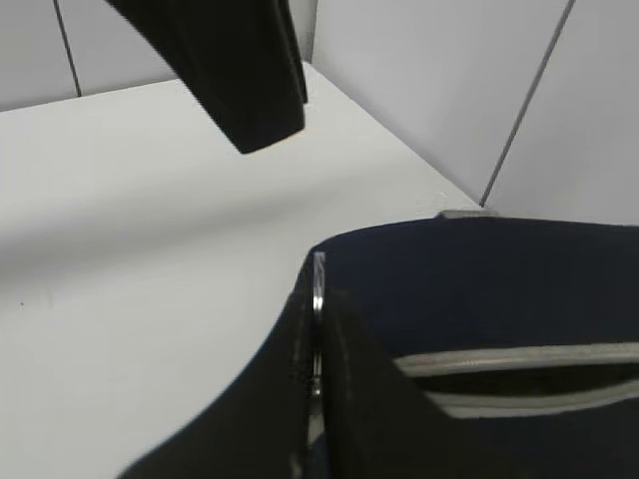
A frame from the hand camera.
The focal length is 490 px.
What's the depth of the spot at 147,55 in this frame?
69.3 cm
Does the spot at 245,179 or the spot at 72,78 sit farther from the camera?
the spot at 72,78
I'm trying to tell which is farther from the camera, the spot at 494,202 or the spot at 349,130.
the spot at 349,130
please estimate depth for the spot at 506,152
52.1 cm
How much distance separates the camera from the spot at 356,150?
63.2 cm
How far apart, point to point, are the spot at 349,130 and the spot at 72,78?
37.9 cm
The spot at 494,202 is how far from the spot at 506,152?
6.1 cm
